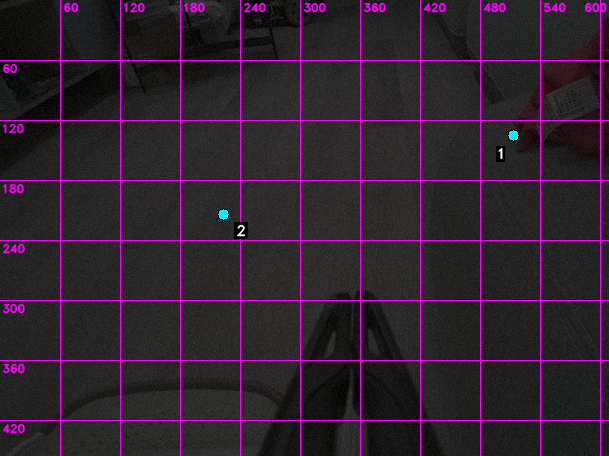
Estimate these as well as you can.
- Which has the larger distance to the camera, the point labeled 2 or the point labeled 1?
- The point labeled 2.
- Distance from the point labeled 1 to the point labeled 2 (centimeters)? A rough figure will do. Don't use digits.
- Eighty-one centimetres.
